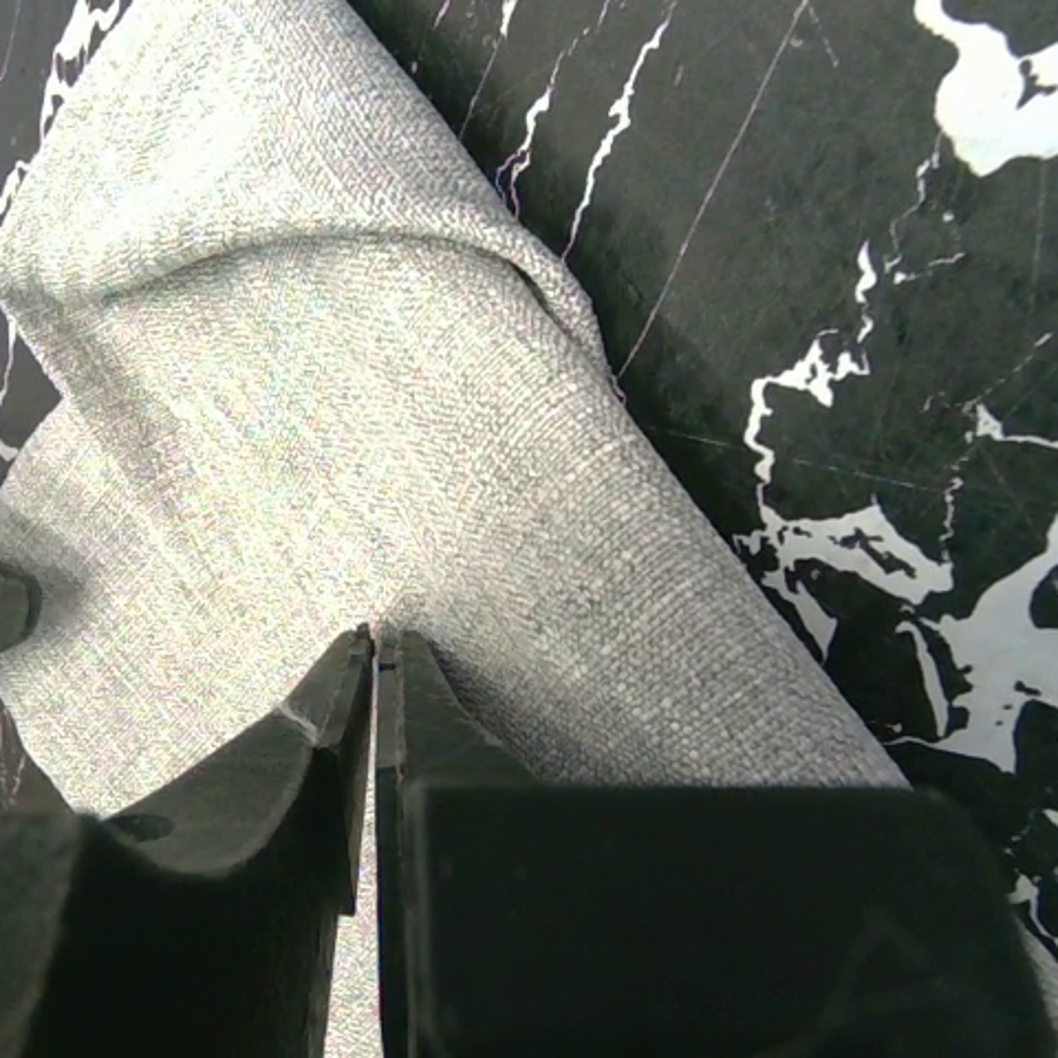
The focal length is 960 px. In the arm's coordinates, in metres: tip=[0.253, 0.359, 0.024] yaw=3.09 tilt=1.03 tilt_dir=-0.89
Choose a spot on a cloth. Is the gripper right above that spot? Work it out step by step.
Cloth: at (338, 450)
Going straight down, the gripper lands at: (424, 637)
Gap right in the image ≈ -0.003 m
Gap up in the image ≈ 0.032 m
Image right, in the arm's axes = (cos(yaw), sin(yaw)) = (cos(3.09), sin(3.09)) = (-0.999, 0.052)
Image up, in the arm's axes = (-sin(yaw), cos(yaw)) = (-0.052, -0.999)
Move = gap right × image right + gap up × image up = -0.003 × (-0.999, 0.052) + 0.032 × (-0.052, -0.999) = (0.001, -0.032) m
New position = tip + move = (0.253, 0.359) + (0.001, -0.032) = (0.254, 0.327) m
Length of the move = √(0.001² + (-0.032)²) = 0.032 m
Lined up (within 0.02 m)? 0.032 ≥ 0.02, so no
